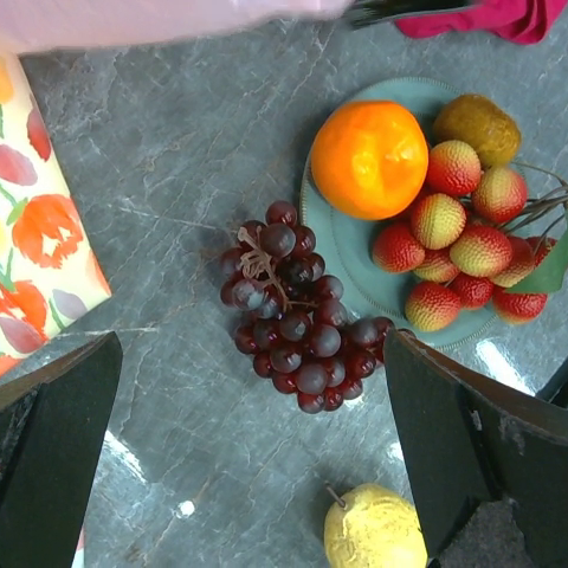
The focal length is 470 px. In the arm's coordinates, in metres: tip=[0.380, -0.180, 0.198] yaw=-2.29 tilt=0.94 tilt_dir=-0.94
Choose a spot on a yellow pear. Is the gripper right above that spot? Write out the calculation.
Yellow pear: at (374, 531)
Where the gripper would land: (179, 319)
Error right in the image ≈ 0.124 m
Error up in the image ≈ -0.144 m
Image right, in the arm's axes = (cos(yaw), sin(yaw)) = (cos(-2.29), sin(-2.29)) = (-0.659, -0.752)
Image up, in the arm's axes = (-sin(yaw), cos(yaw)) = (0.752, -0.659)
Move = error right × image right + error up × image up = 0.124 × (-0.659, -0.752) + (-0.144) × (0.752, -0.659) = (-0.190, 0.002) m
New position = tip + move = (0.380, -0.180) + (-0.190, 0.002) = (0.190, -0.178) m
Distance to move = √((-0.190)² + 0.002²) = 0.190 m
Lined up (within 0.02 m)? 0.190 ≥ 0.02, so no
